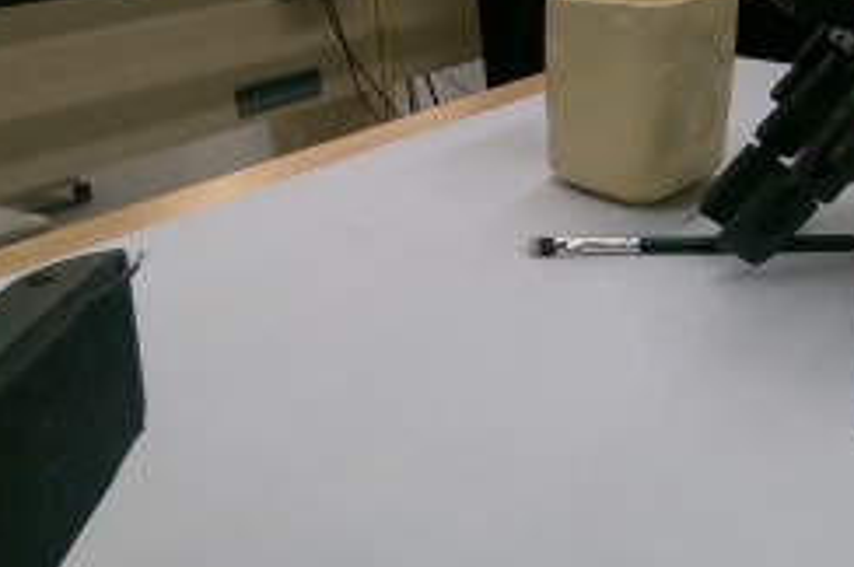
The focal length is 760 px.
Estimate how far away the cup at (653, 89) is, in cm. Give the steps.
Actual size ≈ 9.6 cm
Edge pixels: (547, 89), (729, 89)
Size in pixels = 729 − 547 = 182 px
Depth = focal length × actual size ÷ size in pixels = 760 × 9.6 ÷ 182 = 40.1 cm
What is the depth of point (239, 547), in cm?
22.3
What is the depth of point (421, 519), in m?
0.227
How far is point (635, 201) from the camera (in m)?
0.410
